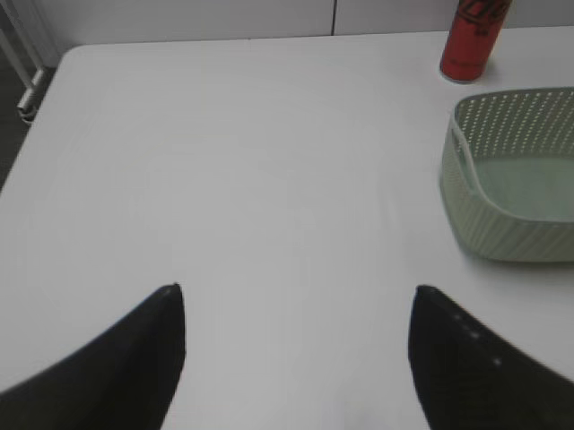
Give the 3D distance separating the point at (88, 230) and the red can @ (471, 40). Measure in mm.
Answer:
514mm
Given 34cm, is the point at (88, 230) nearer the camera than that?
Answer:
no
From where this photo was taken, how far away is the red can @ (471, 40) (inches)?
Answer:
22.6in
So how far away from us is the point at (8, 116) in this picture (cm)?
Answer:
162.3cm
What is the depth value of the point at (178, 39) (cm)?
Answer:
67.3cm
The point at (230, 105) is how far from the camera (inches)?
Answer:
22.5in
